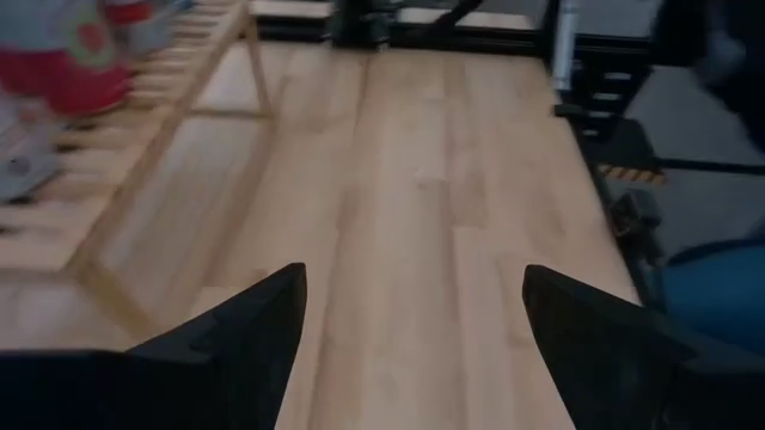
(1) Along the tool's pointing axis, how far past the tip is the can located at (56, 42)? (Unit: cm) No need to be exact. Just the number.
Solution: 20
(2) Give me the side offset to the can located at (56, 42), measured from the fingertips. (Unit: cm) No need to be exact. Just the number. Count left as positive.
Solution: +24
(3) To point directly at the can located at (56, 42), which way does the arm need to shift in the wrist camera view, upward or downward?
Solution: up
